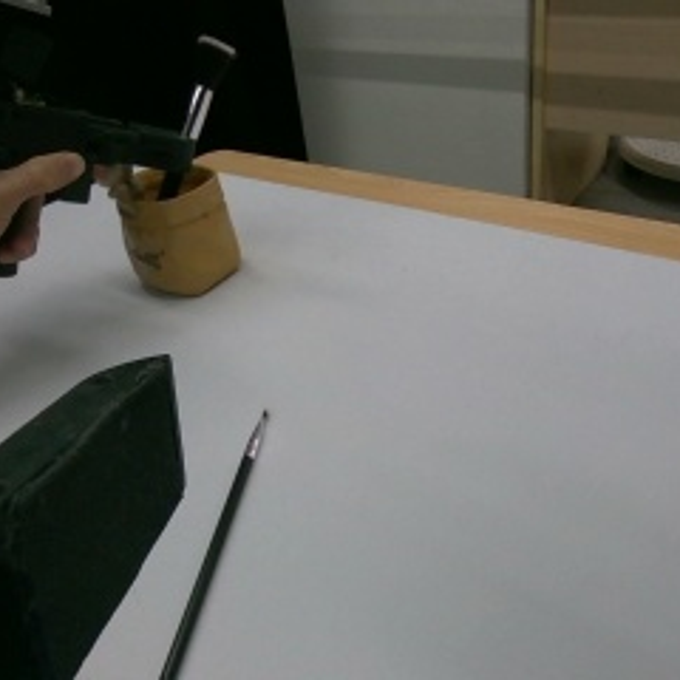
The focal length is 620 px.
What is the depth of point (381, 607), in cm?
24.5
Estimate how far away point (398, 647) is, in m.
0.231
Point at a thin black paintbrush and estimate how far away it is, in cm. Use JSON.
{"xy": [191, 616], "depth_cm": 24.5}
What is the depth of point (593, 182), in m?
2.001
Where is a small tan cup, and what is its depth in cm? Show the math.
Pixel: (177, 230)
Edges: (125, 246), (228, 214)
Apparent size = √((228 − 125)² + (246 − 214)²) = 108 px
Actual size ≈ 7.6 cm
Depth = focal length × actual size ÷ apparent size = 620 × 7.6 ÷ 108 = 43.6 cm
